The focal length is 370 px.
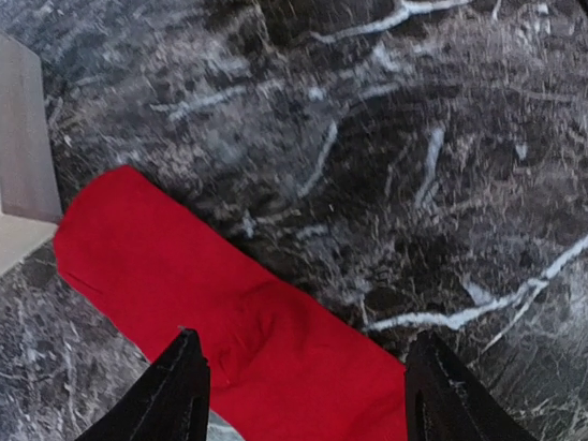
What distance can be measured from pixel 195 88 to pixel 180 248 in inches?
3.65

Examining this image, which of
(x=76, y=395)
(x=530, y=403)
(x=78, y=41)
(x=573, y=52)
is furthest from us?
(x=78, y=41)

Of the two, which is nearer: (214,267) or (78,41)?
(214,267)

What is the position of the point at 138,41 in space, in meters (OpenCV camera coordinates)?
(-0.106, -0.122, 0.216)

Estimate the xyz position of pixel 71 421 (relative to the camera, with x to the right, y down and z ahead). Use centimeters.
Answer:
(-14.6, 13.0, 18.5)

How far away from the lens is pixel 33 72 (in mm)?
224

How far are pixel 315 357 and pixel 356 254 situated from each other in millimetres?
52

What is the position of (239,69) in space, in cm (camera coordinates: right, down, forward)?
(-3.1, -8.6, 19.6)

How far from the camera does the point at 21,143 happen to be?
188 mm

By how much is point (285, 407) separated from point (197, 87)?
0.586ft

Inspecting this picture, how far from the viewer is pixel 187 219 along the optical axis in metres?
0.182

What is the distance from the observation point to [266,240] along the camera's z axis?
17.9cm

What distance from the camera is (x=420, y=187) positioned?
0.169 meters

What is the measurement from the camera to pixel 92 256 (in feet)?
0.613

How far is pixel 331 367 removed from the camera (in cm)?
15.9

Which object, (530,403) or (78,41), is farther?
(78,41)

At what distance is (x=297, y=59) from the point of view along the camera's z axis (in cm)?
19.1

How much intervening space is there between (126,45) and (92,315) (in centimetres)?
17.9

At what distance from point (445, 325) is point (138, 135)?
19.6 cm

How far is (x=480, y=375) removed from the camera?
15.0 centimetres

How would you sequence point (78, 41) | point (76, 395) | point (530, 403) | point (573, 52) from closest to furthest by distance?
point (530, 403) < point (573, 52) < point (76, 395) < point (78, 41)

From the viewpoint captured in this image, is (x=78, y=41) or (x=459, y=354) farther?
(x=78, y=41)

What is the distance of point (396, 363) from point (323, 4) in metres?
0.200
